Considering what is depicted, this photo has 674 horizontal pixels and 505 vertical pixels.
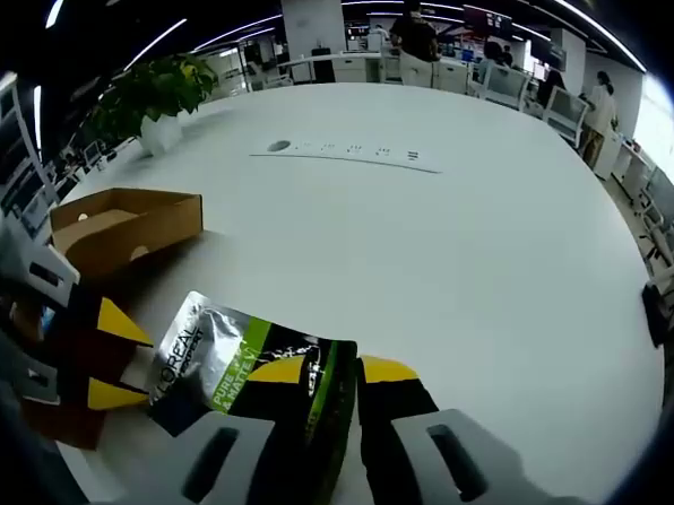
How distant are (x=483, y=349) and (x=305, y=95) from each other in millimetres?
751

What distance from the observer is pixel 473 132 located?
363 mm

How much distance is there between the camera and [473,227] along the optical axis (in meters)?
0.208

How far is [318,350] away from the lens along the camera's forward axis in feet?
0.475

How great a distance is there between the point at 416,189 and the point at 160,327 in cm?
29.7

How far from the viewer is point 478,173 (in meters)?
0.268

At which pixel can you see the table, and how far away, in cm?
[477,269], 17.7 cm

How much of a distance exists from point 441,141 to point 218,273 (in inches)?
14.48

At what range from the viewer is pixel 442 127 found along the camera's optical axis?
1.230 feet

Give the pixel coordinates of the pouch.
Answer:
(234,353)

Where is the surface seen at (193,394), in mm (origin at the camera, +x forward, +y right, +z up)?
(124, -100, -101)

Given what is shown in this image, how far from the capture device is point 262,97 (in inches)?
27.26

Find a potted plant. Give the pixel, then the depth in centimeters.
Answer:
(156, 94), 35.5 centimeters

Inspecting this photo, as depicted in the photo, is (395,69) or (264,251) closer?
(264,251)

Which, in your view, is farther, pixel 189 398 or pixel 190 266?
pixel 190 266

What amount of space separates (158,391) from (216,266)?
12.8cm

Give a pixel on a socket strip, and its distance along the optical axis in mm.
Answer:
(342,151), 320 mm

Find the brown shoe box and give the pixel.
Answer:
[126,227]

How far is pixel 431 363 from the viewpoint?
0.135 metres

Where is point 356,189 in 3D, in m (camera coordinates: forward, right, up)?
(0.259, 0.022, 0.070)

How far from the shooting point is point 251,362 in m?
0.141
